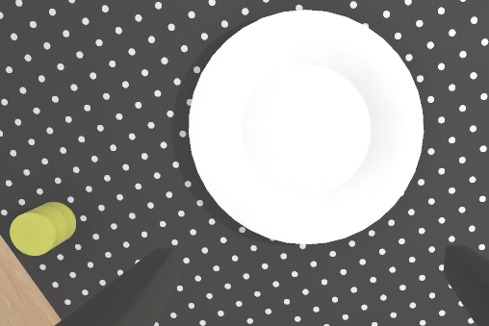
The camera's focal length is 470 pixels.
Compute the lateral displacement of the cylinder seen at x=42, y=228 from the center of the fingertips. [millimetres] 212 millimetres to the left
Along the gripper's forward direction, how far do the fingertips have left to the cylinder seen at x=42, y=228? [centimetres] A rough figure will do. ~25 centimetres
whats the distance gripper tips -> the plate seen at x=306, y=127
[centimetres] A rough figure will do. ~28 centimetres
